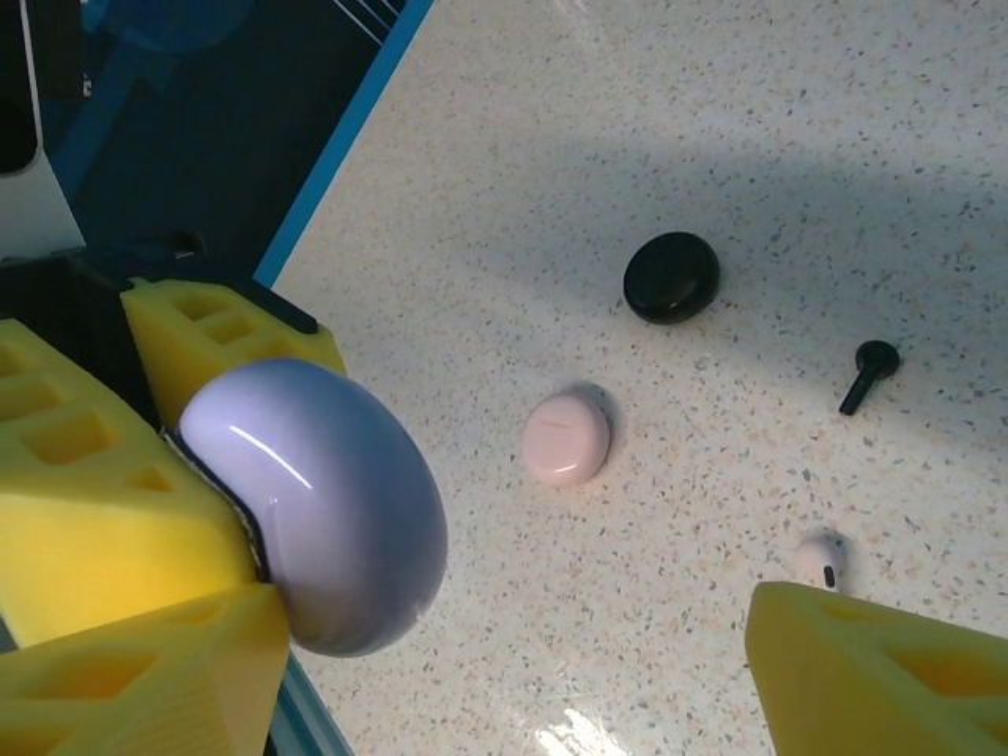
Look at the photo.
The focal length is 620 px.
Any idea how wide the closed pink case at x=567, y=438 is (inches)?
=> 1.8 inches
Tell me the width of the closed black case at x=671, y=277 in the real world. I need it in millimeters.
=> 47 millimeters
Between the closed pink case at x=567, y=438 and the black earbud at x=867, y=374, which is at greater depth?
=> the closed pink case
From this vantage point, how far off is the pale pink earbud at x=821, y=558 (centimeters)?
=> 23.4 centimeters
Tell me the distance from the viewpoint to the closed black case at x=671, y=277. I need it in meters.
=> 0.305 meters
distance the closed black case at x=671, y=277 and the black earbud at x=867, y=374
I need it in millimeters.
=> 100 millimeters
